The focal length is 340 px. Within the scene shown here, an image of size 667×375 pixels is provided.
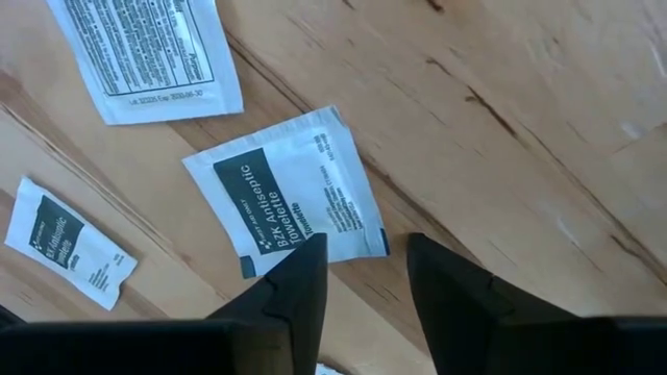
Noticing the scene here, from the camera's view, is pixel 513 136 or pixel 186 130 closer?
pixel 513 136

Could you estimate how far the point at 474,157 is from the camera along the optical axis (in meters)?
0.088

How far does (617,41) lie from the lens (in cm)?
6.8

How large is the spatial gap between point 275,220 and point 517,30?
87 mm

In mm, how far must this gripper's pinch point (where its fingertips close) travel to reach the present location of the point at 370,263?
8

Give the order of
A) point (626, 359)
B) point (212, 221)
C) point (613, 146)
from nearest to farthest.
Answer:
point (626, 359), point (613, 146), point (212, 221)

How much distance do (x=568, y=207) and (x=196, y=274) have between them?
0.137 m

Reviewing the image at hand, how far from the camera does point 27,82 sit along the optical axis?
121 mm

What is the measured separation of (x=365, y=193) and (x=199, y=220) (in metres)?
0.067

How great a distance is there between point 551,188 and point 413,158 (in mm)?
36

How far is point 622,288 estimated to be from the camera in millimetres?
92

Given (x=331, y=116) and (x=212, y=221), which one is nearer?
(x=331, y=116)

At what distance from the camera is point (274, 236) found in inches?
4.75

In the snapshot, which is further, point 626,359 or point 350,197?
point 350,197

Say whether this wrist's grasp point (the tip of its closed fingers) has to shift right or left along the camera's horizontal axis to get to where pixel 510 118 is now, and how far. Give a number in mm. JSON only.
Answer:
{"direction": "right", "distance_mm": 31}

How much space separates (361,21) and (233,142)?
0.172ft

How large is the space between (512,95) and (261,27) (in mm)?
65

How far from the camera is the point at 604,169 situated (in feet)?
0.262

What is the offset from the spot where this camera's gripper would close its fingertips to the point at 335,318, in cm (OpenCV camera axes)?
(-1.2, 3.2, 2.3)

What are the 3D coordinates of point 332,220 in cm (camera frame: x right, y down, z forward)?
(-0.2, 1.0, 11.0)

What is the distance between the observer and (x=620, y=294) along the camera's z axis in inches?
3.68

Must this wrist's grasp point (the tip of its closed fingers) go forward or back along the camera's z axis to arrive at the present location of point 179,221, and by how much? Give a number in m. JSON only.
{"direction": "forward", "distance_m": 0.023}

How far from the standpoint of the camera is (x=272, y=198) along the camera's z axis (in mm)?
112

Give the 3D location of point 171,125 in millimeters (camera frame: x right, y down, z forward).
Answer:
(-55, -21, 112)

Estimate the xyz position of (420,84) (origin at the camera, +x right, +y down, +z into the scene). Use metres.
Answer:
(0.020, -0.026, 0.083)

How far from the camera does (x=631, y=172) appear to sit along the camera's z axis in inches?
3.10

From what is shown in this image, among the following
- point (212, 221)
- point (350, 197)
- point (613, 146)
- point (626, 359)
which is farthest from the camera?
point (212, 221)
